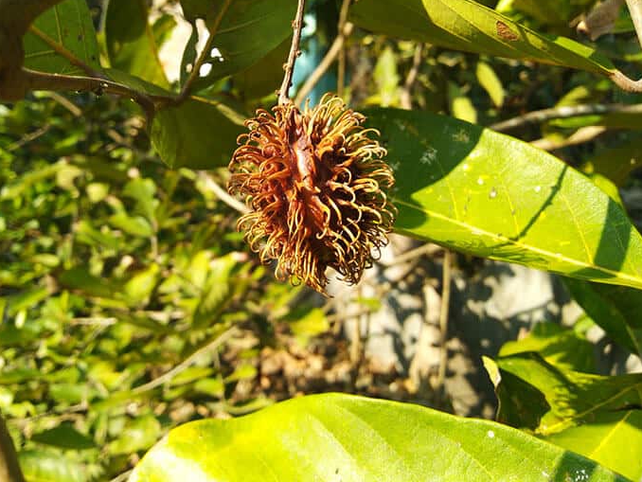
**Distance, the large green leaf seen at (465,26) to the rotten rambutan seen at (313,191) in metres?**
0.07

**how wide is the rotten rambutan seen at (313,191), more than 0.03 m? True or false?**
true

